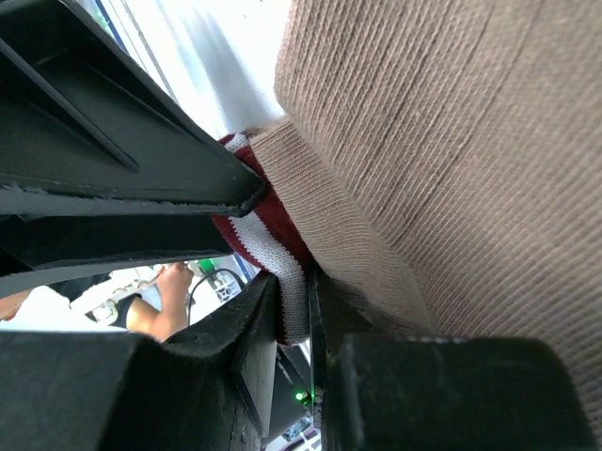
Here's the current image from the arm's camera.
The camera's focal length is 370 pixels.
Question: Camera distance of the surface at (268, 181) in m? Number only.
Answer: 0.118

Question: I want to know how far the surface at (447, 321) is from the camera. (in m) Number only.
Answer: 0.084

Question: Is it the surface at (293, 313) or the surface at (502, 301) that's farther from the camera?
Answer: surface at (293, 313)

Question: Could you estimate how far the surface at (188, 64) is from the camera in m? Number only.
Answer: 0.176

